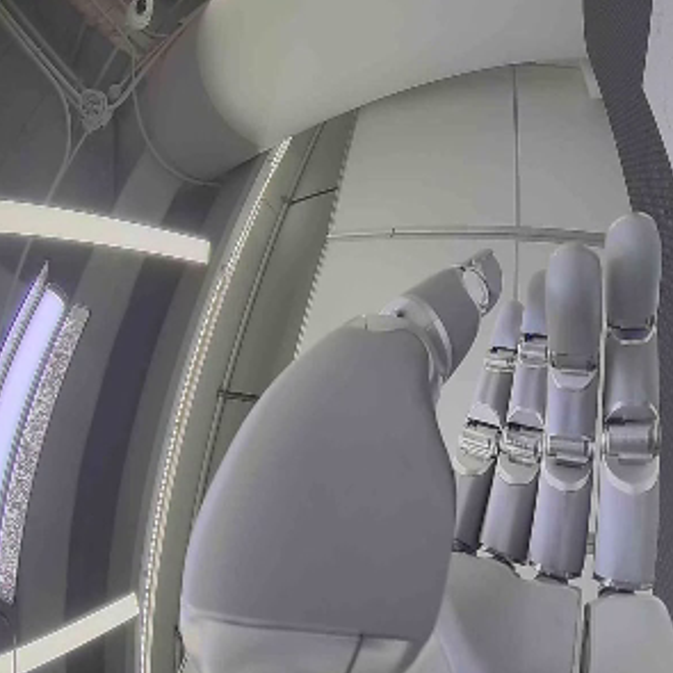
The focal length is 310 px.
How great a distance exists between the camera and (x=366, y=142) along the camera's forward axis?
60.54 inches

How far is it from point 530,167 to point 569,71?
0.519 meters

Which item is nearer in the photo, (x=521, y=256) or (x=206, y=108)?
(x=521, y=256)

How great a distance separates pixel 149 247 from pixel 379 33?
1145mm

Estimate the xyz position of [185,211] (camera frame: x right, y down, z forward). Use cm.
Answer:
(-95.3, -61.9, 183.1)

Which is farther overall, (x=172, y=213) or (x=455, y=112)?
(x=172, y=213)

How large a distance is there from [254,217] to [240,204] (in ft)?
0.733

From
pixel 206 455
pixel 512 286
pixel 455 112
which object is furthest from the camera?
pixel 206 455

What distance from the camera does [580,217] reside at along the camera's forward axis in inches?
32.01

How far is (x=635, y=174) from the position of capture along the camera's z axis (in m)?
0.249

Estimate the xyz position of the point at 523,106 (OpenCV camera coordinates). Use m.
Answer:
(0.738, -0.823, 1.038)

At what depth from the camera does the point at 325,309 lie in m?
1.392

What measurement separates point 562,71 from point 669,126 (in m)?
1.308

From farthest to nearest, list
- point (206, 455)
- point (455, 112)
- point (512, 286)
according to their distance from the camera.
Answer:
1. point (206, 455)
2. point (455, 112)
3. point (512, 286)

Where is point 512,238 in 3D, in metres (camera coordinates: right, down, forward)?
(0.601, -0.293, 0.957)

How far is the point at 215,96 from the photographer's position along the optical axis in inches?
53.71

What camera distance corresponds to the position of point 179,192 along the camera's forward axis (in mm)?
1792

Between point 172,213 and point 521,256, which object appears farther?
point 172,213

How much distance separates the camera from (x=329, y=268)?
144.0 centimetres

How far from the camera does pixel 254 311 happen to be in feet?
6.756

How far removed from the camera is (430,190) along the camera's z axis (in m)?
1.215

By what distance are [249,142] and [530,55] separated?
1.371m

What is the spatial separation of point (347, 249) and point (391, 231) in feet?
0.717
